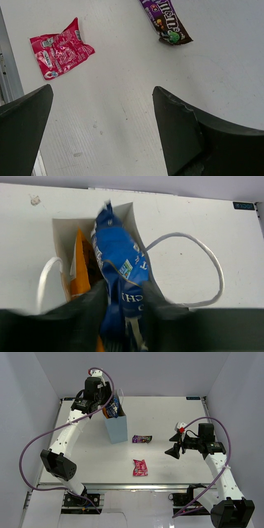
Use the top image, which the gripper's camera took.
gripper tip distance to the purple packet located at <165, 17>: 9.9 inches
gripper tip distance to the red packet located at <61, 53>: 8.8 inches
